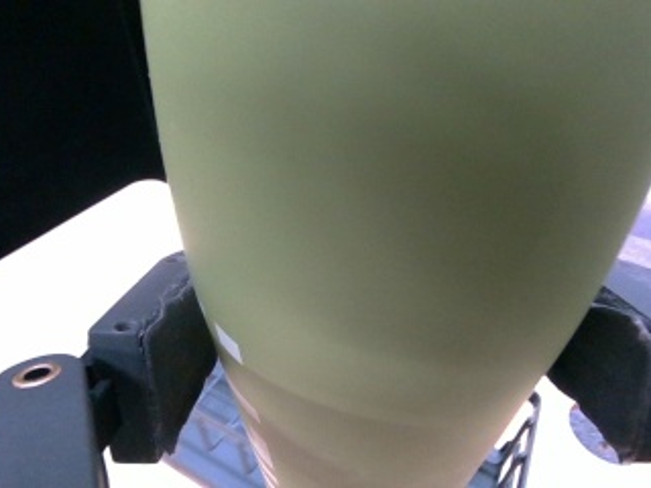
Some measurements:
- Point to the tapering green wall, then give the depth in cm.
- (418, 222), 4.5 cm
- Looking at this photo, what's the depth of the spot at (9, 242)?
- Roughly 109.2 cm
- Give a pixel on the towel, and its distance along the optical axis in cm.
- Towel not visible
